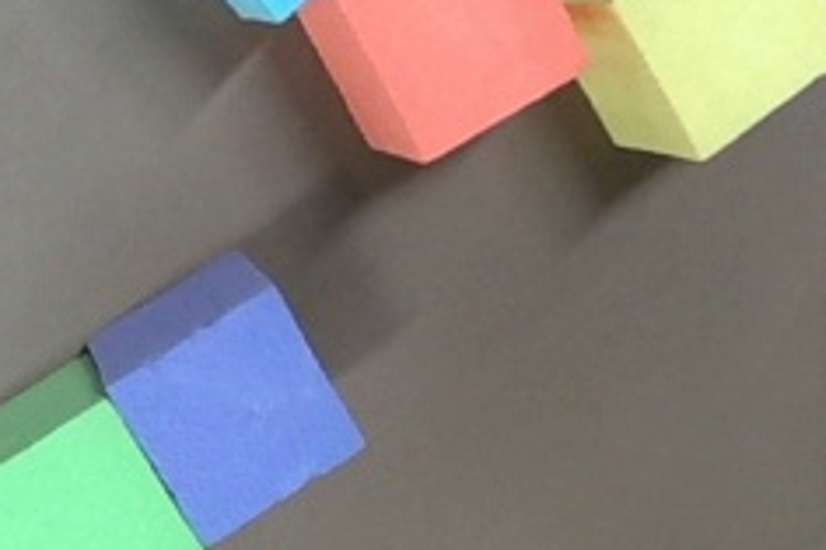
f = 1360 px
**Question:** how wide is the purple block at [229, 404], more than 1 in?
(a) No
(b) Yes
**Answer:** b

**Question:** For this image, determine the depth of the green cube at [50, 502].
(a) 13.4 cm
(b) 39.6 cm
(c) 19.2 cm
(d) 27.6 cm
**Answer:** b

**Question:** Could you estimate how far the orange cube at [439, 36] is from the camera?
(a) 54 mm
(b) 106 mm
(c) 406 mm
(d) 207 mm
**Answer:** c

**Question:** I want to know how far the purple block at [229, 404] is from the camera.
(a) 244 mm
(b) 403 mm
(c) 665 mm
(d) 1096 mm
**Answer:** b

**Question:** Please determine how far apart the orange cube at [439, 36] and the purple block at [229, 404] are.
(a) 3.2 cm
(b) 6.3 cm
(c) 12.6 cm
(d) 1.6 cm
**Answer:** c

